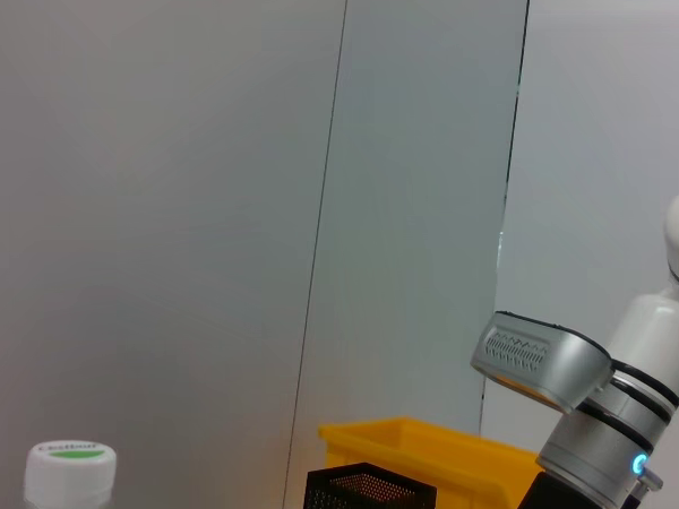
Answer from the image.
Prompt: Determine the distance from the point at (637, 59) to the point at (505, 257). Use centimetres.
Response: 31.9 centimeters

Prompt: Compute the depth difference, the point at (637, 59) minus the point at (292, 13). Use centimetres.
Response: 29.1 centimeters

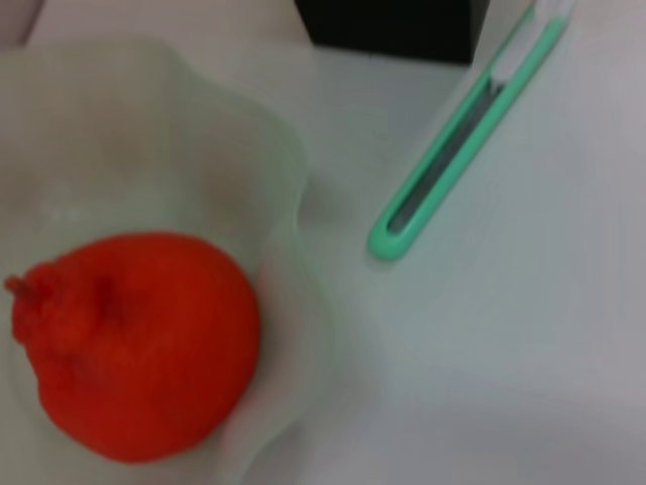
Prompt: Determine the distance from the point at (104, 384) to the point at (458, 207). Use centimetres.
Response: 14.4 centimeters

